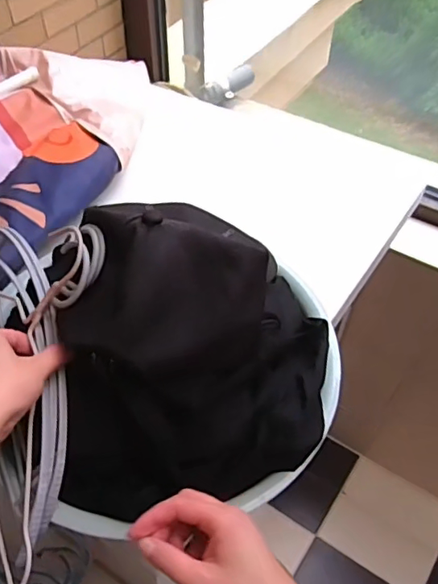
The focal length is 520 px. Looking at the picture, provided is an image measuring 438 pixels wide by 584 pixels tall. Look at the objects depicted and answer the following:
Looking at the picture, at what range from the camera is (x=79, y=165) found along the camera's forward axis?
0.863m

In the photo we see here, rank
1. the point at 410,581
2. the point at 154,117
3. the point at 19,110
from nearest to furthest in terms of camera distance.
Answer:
the point at 19,110 → the point at 154,117 → the point at 410,581

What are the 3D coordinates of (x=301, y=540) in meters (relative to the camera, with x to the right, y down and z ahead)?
(0.234, 0.711, 1.423)

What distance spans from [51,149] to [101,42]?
0.468 metres

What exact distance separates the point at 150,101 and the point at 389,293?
648 millimetres

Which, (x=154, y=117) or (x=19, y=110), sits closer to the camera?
(x=19, y=110)

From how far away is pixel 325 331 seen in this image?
55.9 cm

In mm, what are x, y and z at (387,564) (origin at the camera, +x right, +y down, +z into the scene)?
(468, 759, 1397)

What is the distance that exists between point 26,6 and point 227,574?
1.039 meters

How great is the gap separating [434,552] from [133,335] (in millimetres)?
1377

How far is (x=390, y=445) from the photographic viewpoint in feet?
4.930

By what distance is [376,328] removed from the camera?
1.270 meters

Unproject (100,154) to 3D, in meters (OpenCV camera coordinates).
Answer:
(-0.201, -0.225, 0.893)

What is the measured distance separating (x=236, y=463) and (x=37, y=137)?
0.711m

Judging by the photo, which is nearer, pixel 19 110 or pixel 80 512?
pixel 80 512

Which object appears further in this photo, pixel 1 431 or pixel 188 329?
pixel 188 329

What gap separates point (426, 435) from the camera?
1.416 m

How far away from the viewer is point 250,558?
35.5 cm

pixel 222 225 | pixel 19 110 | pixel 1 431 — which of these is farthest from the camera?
pixel 19 110

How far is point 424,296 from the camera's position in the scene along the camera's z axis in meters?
1.123

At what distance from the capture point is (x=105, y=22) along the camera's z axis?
120.5 cm

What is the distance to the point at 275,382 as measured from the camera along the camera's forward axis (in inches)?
18.81

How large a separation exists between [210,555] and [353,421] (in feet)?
4.042
